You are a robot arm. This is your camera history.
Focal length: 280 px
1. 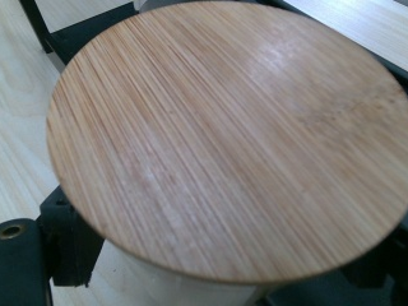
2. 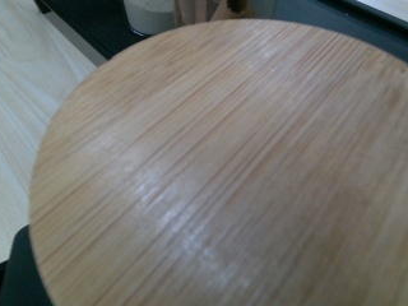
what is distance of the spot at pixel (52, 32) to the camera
I'd say 25.3 centimetres.

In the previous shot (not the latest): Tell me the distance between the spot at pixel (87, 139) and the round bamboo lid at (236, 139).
Around 3.5 centimetres, point to point.

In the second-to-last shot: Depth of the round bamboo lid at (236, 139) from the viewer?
Its depth is about 6.5 centimetres.

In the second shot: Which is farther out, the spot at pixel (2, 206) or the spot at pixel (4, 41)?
That's the spot at pixel (4, 41).

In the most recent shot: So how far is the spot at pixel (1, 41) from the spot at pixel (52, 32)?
Around 4.4 centimetres.

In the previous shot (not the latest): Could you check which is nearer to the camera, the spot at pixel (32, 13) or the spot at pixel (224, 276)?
That's the spot at pixel (224, 276).

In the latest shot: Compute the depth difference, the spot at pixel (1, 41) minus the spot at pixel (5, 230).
It's 9.3 centimetres deeper.

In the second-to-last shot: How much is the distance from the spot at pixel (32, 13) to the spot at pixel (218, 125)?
The distance is about 21.4 centimetres.

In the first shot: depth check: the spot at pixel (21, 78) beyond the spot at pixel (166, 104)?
yes

